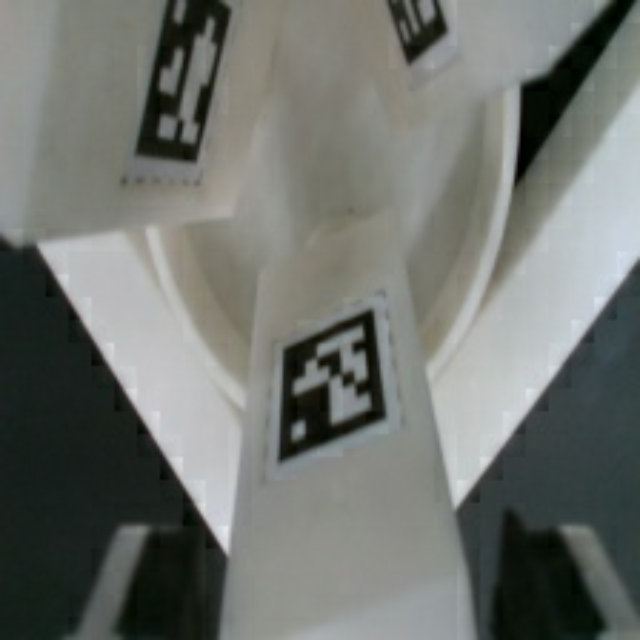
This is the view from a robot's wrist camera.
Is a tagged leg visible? Yes
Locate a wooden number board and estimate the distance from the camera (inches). No wooden number board in view
